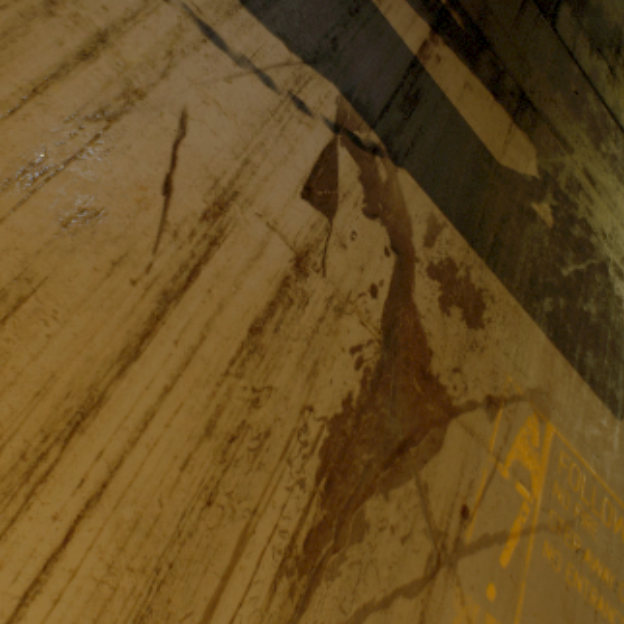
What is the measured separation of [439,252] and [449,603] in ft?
3.86

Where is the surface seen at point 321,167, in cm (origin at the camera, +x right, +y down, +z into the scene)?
(3, -51, 210)

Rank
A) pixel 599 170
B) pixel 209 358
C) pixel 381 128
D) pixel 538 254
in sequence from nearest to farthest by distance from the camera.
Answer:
pixel 209 358
pixel 381 128
pixel 538 254
pixel 599 170

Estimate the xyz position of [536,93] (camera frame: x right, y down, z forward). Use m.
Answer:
(1.26, -1.23, 3.30)

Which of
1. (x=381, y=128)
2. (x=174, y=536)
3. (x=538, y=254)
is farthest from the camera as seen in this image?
(x=538, y=254)

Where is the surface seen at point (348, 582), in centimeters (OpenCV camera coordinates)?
(10, 73, 188)

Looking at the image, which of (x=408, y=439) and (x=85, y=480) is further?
(x=408, y=439)

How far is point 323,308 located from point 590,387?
1.65 m

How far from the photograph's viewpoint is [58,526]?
141 centimetres

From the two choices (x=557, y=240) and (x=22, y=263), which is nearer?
(x=22, y=263)

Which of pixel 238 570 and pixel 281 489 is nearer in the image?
pixel 238 570

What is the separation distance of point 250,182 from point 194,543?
989mm

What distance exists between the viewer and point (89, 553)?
4.72 ft

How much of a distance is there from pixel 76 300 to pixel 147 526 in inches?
21.4

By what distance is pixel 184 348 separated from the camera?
1654mm

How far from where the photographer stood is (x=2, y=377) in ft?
4.48

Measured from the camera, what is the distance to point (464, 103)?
9.16ft

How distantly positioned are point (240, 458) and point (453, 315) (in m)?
1.08

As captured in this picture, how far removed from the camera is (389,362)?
2.14 m

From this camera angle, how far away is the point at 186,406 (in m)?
1.64

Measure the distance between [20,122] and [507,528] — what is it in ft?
6.83

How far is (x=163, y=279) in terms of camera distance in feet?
5.39

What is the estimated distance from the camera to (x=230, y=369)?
1737 millimetres
